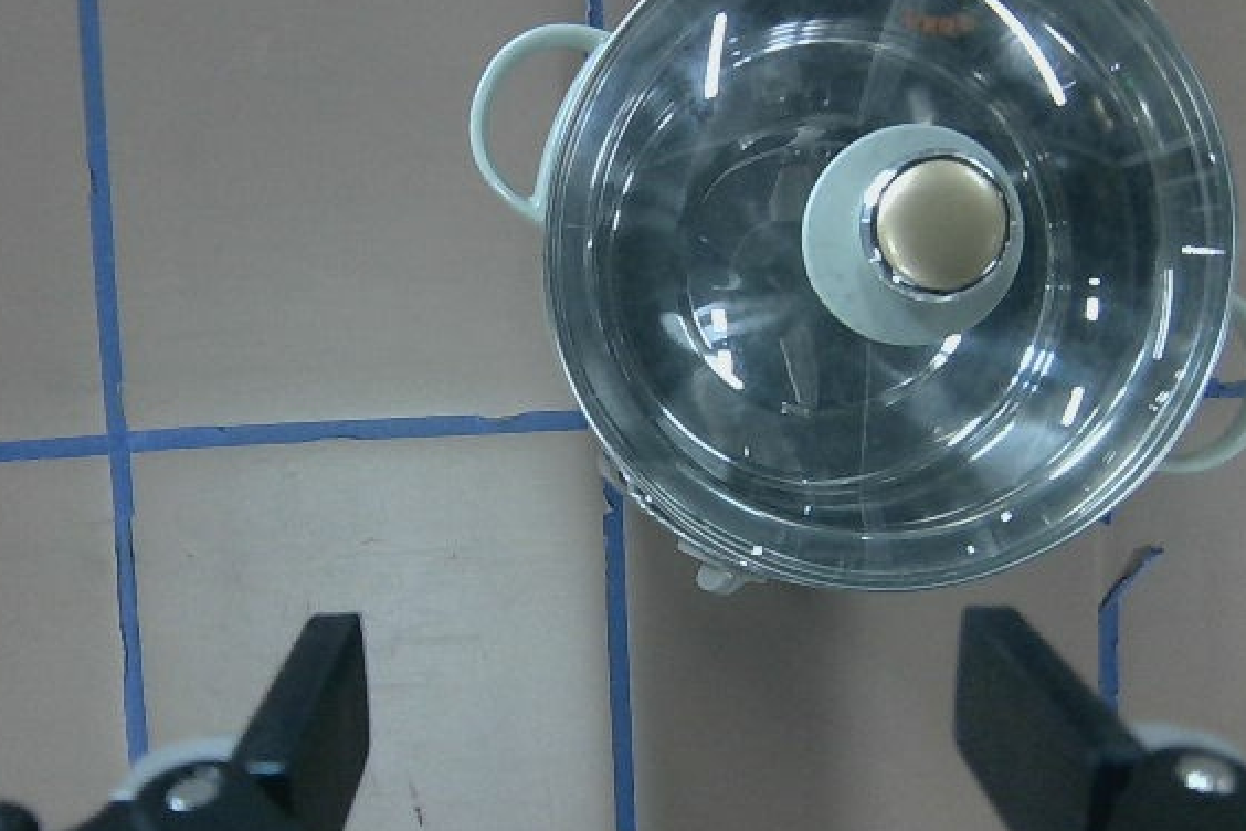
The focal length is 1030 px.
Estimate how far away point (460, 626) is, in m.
0.503
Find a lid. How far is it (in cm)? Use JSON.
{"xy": [893, 211], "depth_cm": 30.0}
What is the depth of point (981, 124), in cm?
39.6
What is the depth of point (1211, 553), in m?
0.498
